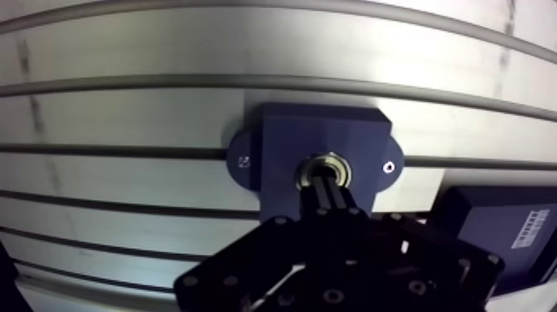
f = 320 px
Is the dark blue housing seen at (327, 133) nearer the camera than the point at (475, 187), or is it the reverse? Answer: the dark blue housing seen at (327, 133)
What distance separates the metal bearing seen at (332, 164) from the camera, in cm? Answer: roughly 18.3 cm
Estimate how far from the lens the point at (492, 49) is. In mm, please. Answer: roughly 171 mm
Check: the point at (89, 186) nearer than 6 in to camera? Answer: no
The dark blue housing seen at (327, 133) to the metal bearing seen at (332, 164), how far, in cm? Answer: roughly 1.9 cm
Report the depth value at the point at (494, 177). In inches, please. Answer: roughly 8.7 in
